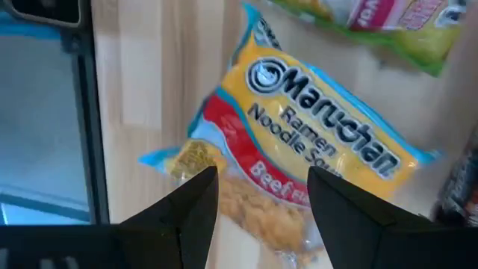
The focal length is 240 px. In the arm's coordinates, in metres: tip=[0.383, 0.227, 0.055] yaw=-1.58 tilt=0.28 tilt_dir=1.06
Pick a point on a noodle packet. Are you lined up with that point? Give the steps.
Noodle packet: pixel (281, 122)
Spot straight below the gripper: (272, 164)
Gap right in the picture ≈ 0.004 m
Gap up in the picture ≈ 0.022 m
Picture right, in the arm's axes = (cos(yaw), sin(yaw)) = (cos(-1.58), sin(-1.58)) = (-0.009, -1.000)
Picture up, in the arm's axes = (-sin(yaw), cos(yaw)) = (1.000, -0.009)
Move = gap right · picture right + gap up · picture up = 0.004 · (-0.009, -1.000) + 0.022 · (1.000, -0.009) = (0.022, -0.004) m
Goal = tip + move = (0.383, 0.227) + (0.022, -0.004) = (0.405, 0.223) m
Distance to move = √(0.022² + (-0.004)²) = 0.022 m
Lined up (within 0.02 m)? 0.022 ≥ 0.02, so no
